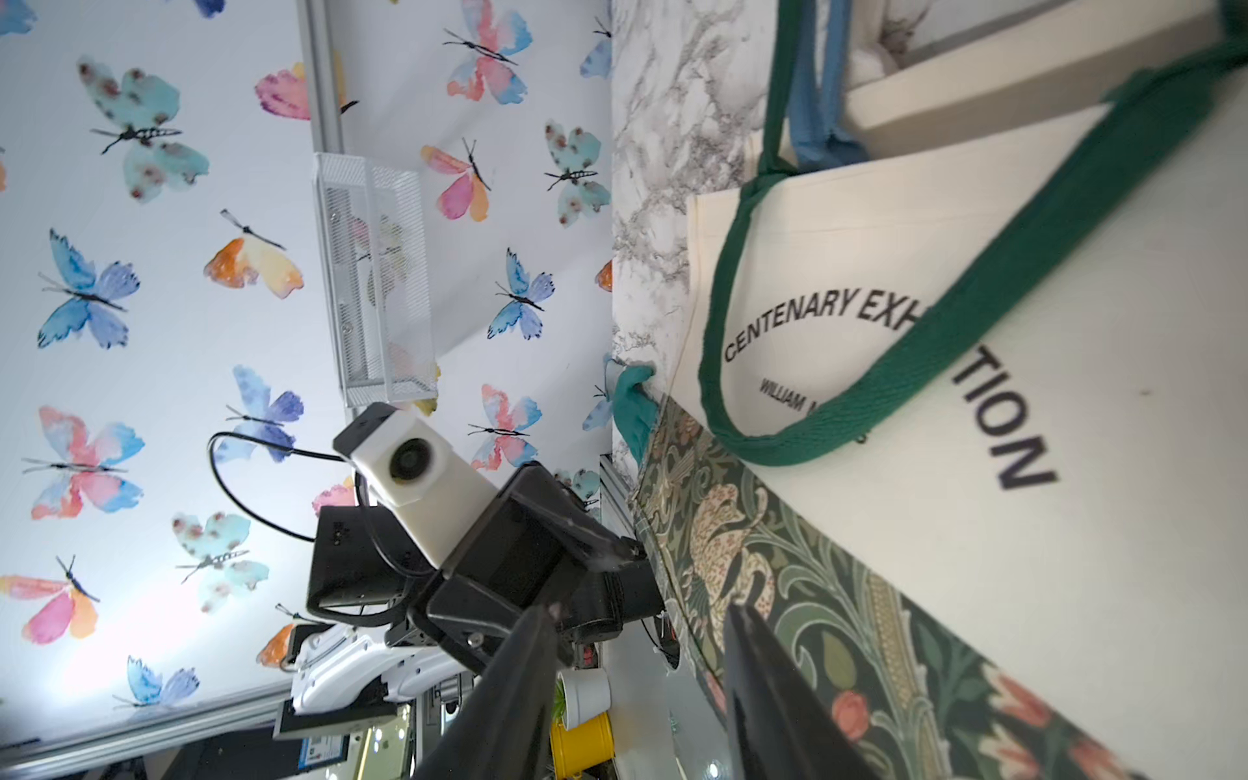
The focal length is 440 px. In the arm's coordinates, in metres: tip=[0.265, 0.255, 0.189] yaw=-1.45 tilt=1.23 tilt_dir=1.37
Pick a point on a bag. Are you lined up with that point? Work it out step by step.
Bag: pixel (1042, 499)
Spot straight below the gripper: (955, 552)
Gap right in the image ≈ 0.018 m
Gap up in the image ≈ 0.022 m
Image right, in the arm's axes = (cos(yaw), sin(yaw)) = (cos(-1.45), sin(-1.45)) = (0.121, -0.993)
Image up, in the arm's axes = (-sin(yaw), cos(yaw)) = (0.993, 0.121)
Move = gap right × image right + gap up × image up = 0.018 × (0.121, -0.993) + 0.022 × (0.993, 0.121) = (0.024, -0.015) m
Target = tip + move = (0.265, 0.255) + (0.024, -0.015) = (0.289, 0.240) m
Length of the move = √(0.024² + (-0.015)²) = 0.028 m
Lined up (within 0.02 m)? 0.028 ≥ 0.02, so no
